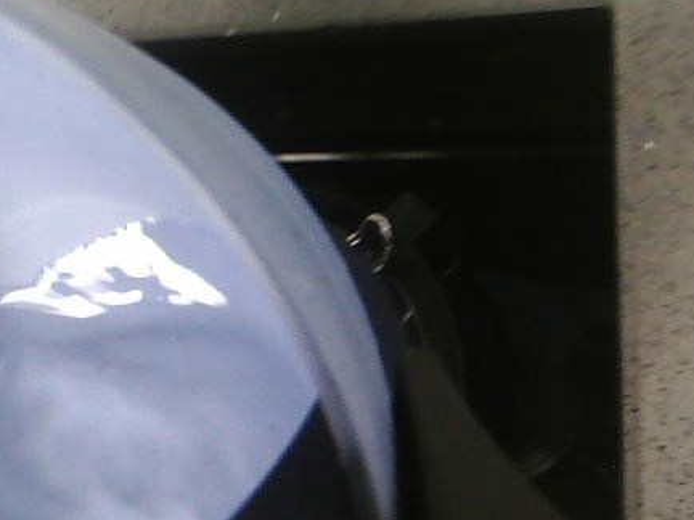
<question>how far between the point at x=410, y=231 and the light-blue bowl at x=65, y=361
Give it in m.</question>
<answer>0.187</answer>
<question>Estimate the distance from the camera to the light-blue bowl at x=65, y=361. Give it in m.</question>
<answer>0.146</answer>
<question>Camera distance of the point at x=21, y=307? Give it in m.</question>
<answer>0.147</answer>
<question>Taking depth into account, what's the distance between the point at x=185, y=515 and the point at x=40, y=50? Give it in m.</question>
<answer>0.088</answer>
<question>Range to the point at x=490, y=125? Give it in m.</question>
<answer>0.338</answer>
<question>Less than 0.043 metres between the lens and the point at x=428, y=379?</question>
<answer>no</answer>
<question>Is the point at x=185, y=515 nearer the camera than the point at x=40, y=50, or is it the reverse?</question>
<answer>point at x=40, y=50</answer>
